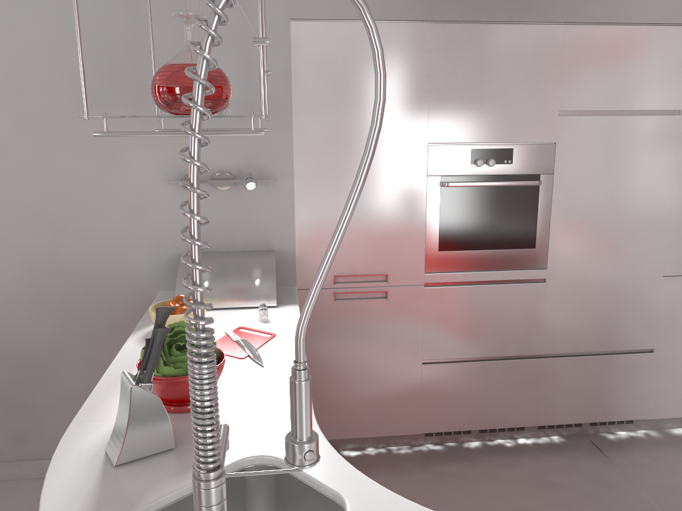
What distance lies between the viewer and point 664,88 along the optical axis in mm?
2700

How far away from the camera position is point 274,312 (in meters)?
2.33

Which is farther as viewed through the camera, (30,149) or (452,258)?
(452,258)

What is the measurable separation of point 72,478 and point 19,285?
5.28ft

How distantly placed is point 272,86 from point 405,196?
76cm

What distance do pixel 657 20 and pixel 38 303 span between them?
3.02 metres

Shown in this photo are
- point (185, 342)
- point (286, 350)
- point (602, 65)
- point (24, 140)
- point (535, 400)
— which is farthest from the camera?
point (535, 400)

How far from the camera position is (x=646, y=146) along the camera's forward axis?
2752 millimetres

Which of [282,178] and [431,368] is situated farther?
[431,368]

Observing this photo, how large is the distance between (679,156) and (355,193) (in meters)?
2.66

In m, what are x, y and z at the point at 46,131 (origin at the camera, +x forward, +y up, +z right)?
(2.45, 0.52, -1.22)

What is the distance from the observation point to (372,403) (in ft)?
9.45

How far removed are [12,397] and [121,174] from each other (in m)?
1.14

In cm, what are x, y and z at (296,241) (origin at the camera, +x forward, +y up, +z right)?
(267, 6, -20)

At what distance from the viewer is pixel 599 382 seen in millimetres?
2996

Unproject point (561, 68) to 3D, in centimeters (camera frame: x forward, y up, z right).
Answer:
(263, 83, 98)

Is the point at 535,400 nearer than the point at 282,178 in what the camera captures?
No

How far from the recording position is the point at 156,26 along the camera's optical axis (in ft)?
7.91

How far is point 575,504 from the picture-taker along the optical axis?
254 centimetres

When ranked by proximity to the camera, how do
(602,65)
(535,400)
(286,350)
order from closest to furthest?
1. (286,350)
2. (602,65)
3. (535,400)

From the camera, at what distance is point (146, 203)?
101 inches

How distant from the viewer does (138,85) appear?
245 centimetres

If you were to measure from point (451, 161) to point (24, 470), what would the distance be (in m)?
2.43
